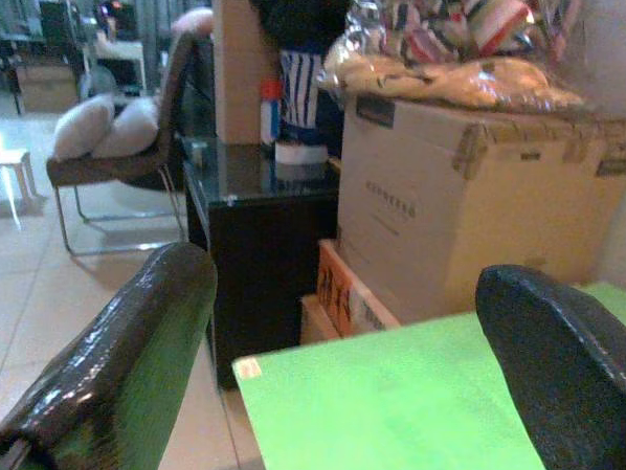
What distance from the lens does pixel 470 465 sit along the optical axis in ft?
1.161

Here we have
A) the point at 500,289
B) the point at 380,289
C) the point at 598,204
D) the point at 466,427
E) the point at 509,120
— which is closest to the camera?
the point at 500,289

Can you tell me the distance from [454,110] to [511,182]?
0.128m

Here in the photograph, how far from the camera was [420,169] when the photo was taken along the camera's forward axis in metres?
0.596

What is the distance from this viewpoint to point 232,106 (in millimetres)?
1160

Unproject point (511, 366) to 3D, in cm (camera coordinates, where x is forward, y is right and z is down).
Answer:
(8.7, 4.1, 2.7)

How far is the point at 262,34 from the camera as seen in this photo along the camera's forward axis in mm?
1084

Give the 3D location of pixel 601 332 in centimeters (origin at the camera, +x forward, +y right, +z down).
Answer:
(6.7, 4.6, 1.6)

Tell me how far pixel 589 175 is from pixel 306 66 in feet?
2.258

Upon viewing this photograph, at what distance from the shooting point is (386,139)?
2.184 feet

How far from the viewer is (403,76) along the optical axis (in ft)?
2.041

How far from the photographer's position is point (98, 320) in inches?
2.68

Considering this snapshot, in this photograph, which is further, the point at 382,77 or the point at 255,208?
the point at 255,208

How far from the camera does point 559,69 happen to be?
673mm

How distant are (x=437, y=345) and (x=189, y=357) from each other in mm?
458

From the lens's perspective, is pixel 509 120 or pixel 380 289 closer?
pixel 509 120

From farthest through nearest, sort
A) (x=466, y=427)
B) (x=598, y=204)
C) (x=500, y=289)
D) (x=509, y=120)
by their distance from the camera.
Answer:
(x=598, y=204), (x=509, y=120), (x=466, y=427), (x=500, y=289)

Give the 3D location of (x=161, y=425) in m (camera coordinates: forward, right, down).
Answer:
(0.075, -0.027, 0.034)

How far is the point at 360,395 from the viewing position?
420 millimetres

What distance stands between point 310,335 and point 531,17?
2.362ft

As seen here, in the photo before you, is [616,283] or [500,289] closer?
[500,289]

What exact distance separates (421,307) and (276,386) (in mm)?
289
